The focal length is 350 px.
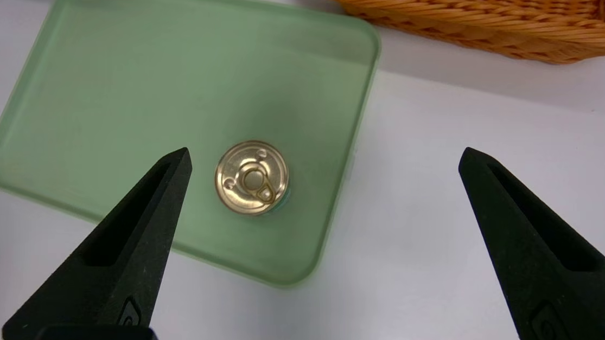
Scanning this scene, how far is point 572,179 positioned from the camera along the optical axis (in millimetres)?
306

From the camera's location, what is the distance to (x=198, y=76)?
0.37m

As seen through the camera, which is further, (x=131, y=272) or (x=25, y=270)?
(x=25, y=270)

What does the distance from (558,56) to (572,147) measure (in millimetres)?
80

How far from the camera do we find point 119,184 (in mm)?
355

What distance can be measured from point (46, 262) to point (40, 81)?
207 mm

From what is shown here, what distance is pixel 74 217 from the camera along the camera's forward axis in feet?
1.16

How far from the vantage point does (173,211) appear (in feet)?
0.33

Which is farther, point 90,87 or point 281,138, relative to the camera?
point 90,87

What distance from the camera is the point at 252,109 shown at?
35.5cm

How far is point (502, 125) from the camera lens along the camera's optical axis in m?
0.32

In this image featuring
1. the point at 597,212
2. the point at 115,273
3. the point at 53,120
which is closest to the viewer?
the point at 115,273

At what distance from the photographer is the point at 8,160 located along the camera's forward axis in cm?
37.8

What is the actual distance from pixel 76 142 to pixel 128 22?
14.9cm

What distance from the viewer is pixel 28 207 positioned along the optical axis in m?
0.36

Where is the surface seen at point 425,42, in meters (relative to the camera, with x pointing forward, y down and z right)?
(0.352, -0.127, 0.121)

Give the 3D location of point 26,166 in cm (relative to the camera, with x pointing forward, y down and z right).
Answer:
(37.4, -0.4, -30.2)

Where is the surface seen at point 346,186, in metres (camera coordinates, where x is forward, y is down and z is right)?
(0.328, 0.016, 0.041)

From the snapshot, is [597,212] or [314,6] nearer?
[597,212]

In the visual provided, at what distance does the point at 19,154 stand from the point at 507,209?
466 millimetres

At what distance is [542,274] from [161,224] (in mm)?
90

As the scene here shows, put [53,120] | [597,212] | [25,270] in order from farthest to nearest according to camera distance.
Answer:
1. [53,120]
2. [25,270]
3. [597,212]

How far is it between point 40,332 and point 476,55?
0.38 metres
